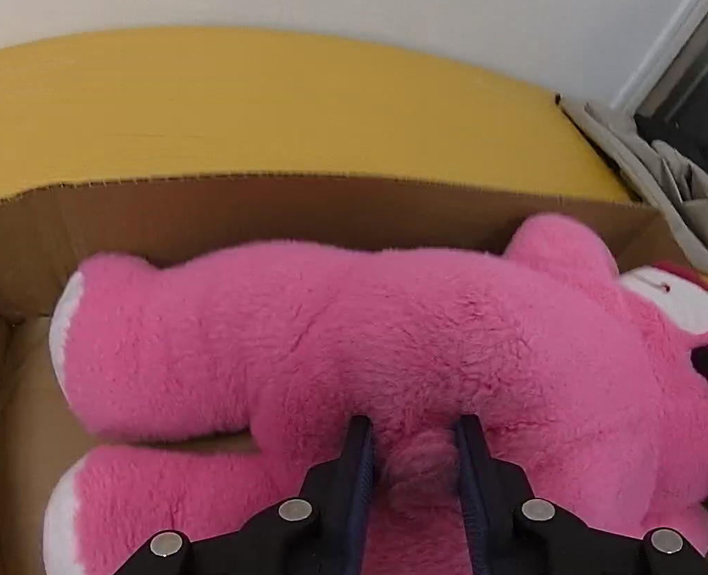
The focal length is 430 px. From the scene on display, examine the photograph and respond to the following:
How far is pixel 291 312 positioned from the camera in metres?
0.137

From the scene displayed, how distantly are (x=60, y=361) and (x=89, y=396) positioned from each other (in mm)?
18

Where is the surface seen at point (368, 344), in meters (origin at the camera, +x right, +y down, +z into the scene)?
(0.004, 0.016, 0.120)

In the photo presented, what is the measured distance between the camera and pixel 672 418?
0.141m

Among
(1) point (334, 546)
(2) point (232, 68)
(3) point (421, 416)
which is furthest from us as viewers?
(2) point (232, 68)

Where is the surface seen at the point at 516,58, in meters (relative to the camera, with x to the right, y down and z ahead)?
(0.250, -0.380, 0.590)

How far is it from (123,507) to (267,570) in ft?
0.278

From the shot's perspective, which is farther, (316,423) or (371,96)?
(371,96)

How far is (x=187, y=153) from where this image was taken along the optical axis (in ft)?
0.941

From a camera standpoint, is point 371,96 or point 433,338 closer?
point 433,338

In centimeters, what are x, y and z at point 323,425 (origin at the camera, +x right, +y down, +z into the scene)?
(-1.0, 4.0, 12.1)

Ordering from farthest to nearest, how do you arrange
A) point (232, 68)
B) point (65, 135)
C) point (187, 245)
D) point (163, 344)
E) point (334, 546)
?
point (232, 68) → point (65, 135) → point (187, 245) → point (163, 344) → point (334, 546)

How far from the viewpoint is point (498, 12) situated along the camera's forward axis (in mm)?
513

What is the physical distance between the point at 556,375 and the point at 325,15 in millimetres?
536

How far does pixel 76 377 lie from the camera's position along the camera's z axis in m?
0.128

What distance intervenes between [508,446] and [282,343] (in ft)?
0.249

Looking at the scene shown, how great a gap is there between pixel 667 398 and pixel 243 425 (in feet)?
0.572

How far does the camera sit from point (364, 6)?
0.479m

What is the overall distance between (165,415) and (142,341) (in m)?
0.027

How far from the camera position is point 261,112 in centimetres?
34.0

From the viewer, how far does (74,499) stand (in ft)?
0.349

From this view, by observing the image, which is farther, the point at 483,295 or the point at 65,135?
the point at 65,135

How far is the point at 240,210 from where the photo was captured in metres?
0.166
